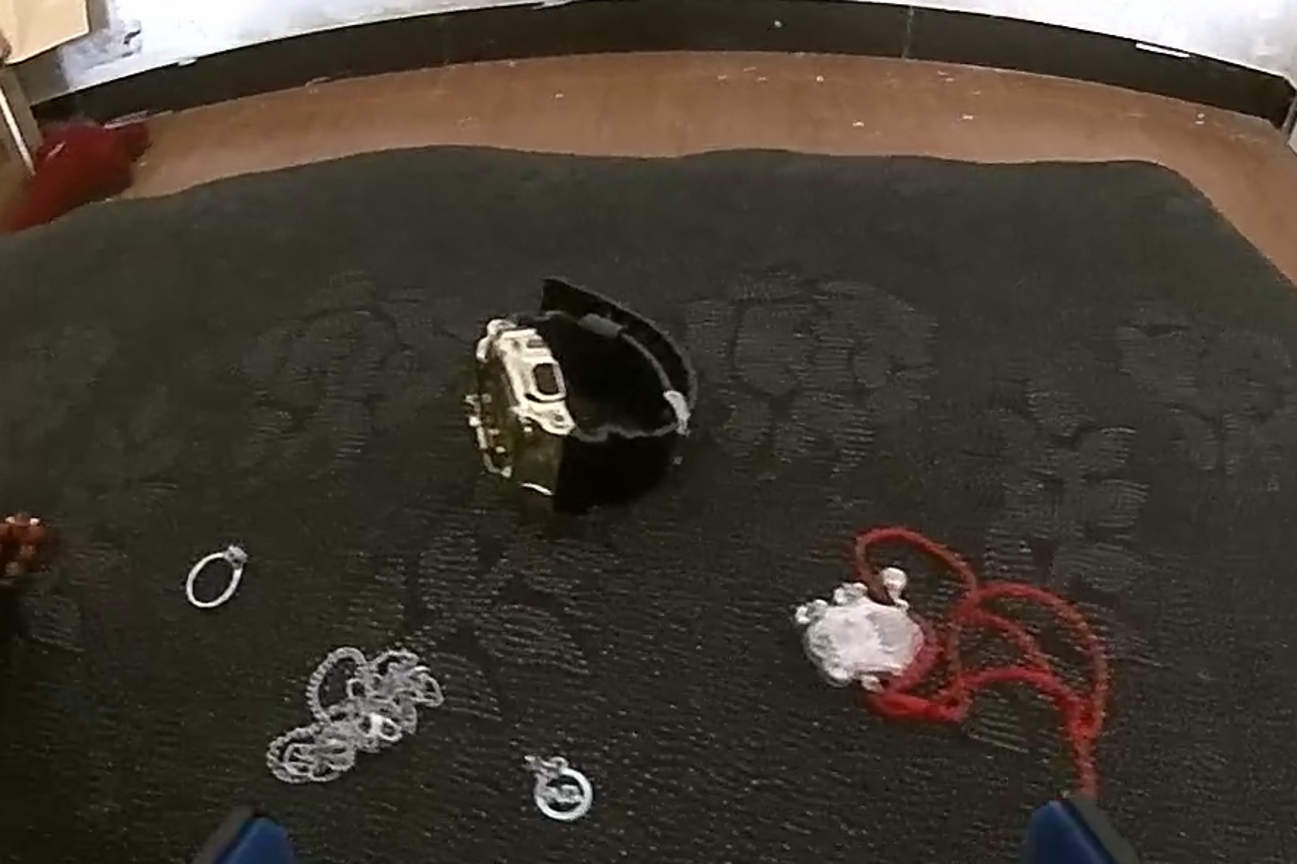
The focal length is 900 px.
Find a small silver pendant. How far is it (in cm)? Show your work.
Position in the image: (857, 637)
Edge pixels: (844, 584), (884, 682)
Apparent size = sqrt((884 - 844)**2 + (682 - 584)**2) = 106 px
Actual size ~ 2.9 cm
Distance from the camera = focal length * actual size / apparent size = 900 * 2.9 / 106 = 24.6 cm
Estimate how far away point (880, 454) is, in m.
0.276
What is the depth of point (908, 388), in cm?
29.2
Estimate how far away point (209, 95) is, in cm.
137.9
